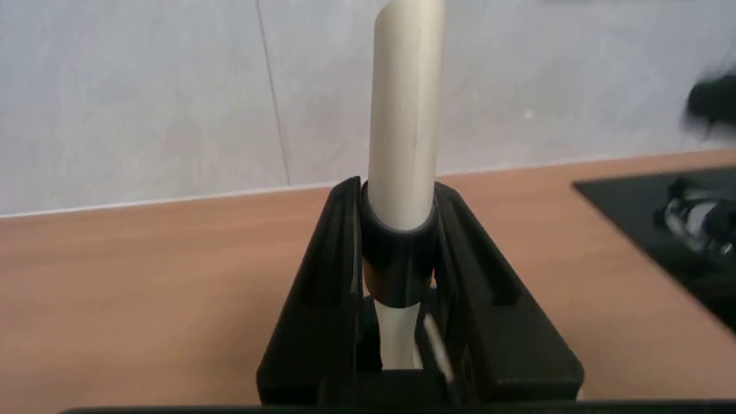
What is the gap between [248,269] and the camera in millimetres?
527

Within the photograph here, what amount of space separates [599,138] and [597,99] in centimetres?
8.7

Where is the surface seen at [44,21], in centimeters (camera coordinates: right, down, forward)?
(-44.6, -25.9, 50.8)

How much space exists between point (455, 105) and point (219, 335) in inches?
21.05

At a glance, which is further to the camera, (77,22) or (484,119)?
(484,119)

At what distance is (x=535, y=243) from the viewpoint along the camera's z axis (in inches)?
19.94

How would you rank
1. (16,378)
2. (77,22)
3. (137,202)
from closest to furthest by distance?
(16,378)
(77,22)
(137,202)

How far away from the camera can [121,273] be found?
516mm

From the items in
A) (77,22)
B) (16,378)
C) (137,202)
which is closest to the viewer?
(16,378)

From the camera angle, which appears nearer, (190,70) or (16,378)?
(16,378)

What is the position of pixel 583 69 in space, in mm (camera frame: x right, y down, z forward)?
(394, -258, 684)

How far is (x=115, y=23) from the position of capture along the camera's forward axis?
1.713ft

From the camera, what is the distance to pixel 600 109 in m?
0.73

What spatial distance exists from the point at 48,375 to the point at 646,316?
61.6 centimetres

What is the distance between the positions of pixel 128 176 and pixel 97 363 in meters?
0.35

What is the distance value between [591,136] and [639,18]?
0.719ft

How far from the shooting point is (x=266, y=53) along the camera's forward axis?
58.0 centimetres

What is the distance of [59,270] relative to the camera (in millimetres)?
518

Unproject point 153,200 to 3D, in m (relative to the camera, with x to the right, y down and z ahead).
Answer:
(-0.384, -0.017, 0.663)

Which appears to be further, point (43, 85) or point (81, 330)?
point (43, 85)

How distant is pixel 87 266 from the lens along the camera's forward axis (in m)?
0.53

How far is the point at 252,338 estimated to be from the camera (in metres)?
0.44

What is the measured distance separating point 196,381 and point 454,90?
0.58 metres
